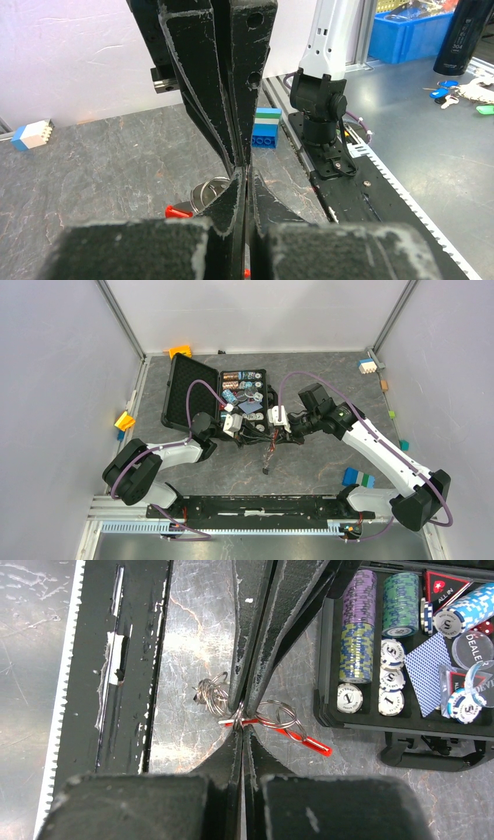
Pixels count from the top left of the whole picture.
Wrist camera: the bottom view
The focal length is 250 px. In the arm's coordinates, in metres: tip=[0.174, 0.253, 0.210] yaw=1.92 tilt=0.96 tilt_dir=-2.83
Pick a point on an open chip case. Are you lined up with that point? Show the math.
Open chip case: pixel (361, 726)
Going straight down, the gripper lands at: (235, 723)
Gap right in the image ≈ 0.149 m
Gap up in the image ≈ -0.002 m
Image right, in the arm's axes = (cos(yaw), sin(yaw)) = (cos(1.92), sin(1.92)) = (-0.342, 0.940)
Image up, in the arm's axes = (-sin(yaw), cos(yaw)) = (-0.940, -0.342)
Move = gap right × image right + gap up × image up = 0.149 × (-0.342, 0.940) + (-0.002) × (-0.940, -0.342) = (-0.049, 0.141) m
New position = tip + move = (0.174, 0.253) + (-0.049, 0.141) = (0.125, 0.394) m
Distance to move = √((-0.049)² + 0.141²) = 0.149 m
Lined up (within 0.02 m)? 0.149 ≥ 0.02, so no
